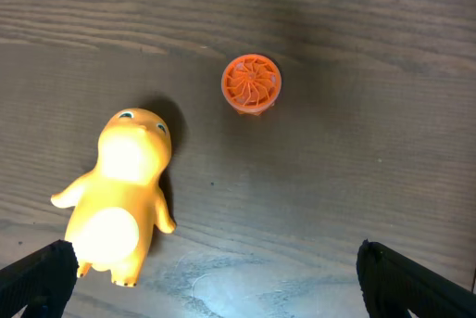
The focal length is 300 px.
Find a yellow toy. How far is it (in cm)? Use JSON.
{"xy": [115, 194], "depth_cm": 22.9}
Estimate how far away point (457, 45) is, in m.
0.262
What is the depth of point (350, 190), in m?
0.260
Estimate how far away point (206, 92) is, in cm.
29.0
